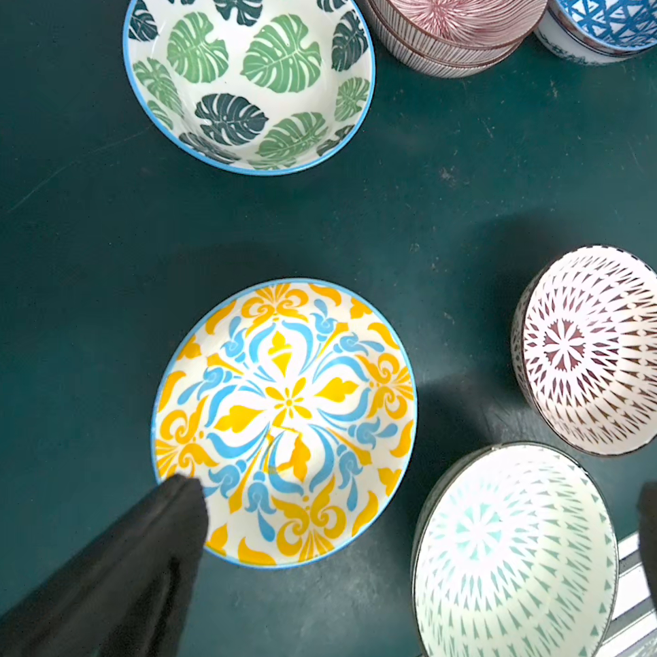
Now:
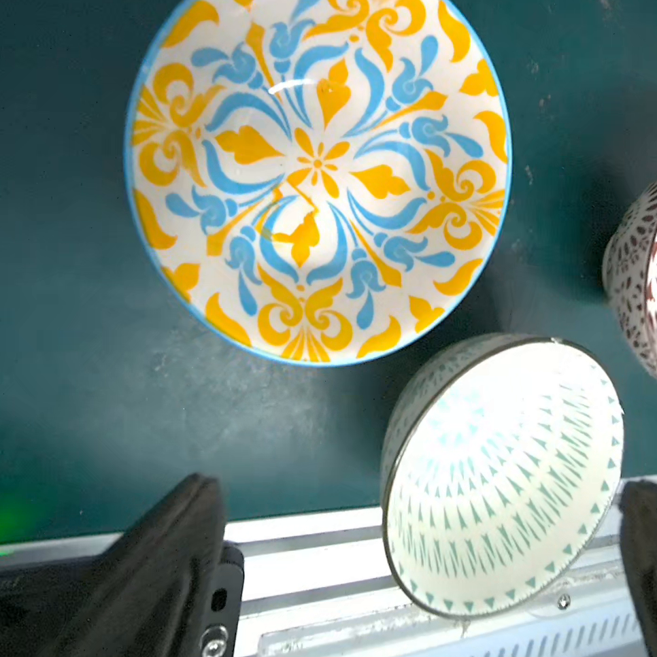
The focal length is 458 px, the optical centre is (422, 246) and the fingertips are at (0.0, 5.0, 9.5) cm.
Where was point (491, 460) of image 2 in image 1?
[523, 555]
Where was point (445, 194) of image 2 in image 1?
[378, 381]
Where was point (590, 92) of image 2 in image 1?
[466, 236]
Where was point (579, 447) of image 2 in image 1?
[577, 513]
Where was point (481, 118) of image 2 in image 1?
[372, 328]
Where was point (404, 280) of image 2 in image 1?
[372, 457]
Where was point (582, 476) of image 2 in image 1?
[590, 537]
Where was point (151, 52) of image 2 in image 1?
[154, 418]
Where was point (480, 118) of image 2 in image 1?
[371, 328]
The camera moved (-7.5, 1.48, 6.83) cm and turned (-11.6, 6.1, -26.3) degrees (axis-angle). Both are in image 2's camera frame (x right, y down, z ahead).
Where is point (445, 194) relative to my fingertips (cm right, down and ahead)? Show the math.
In image 1: (378, 381)
Lens distortion: small
Without the rotation = (378, 381) rotated by (11.6, -6.1, 26.3) degrees = (298, 246)
Shift in x = 298 − 445 = -147 px
Pixels from centre = 298 − 422 = -124 px
Depth = (focal length × move right − pixels from centre × move ahead) / shift = (458 × (-7.5) − (-124) × 6.83) / (-147) = (-3435 − (-846.92)) / (-147) = -2588.08 / (-147) = 17.6 cm
Right of the camera = (x − centre x) × depth / focal length = (445 − 422) × 17.6 / 458 = 0.9 cm
Down from the camera = (y − centre y) × depth / focal length = (194 − 246) × 17.6 / 458 = -2.0 cm
Offset = (right, down, depth) − fingertips = (0.9, -2.0, 17.6) − (0.0, 5.0, 9.5) = (0.9, -7.0, 8.1) cm
Between the fingers? no
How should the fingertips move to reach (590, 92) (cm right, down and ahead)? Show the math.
In image 1: (466, 236)
Lens distortion: small
Without the rotation = (466, 236) rotated by (11.6, -6.1, 26.3) degrees = (440, 155)
Shift in x = 440 − 590 = -150 px
Pixels from centre = 440 − 422 = 18 px
Depth = (focal length × move right − pixels from centre × move ahead) / shift = (458 × (-7.5) − 18 × 6.83) / (-150) = (-3435 − 122.94) / (-150) = -3557.94 / (-150) = 23.7 cm
Right of the camera ≈ 8.7 cm
Down from the camera ≈ -7.5 cm
Offset = (right, down, depth) − fingertips = (8.7, -7.5, 23.7) − (0.0, 5.0, 9.5) = (8.7, -12.5, 14.2) cm
Between the fingers? no
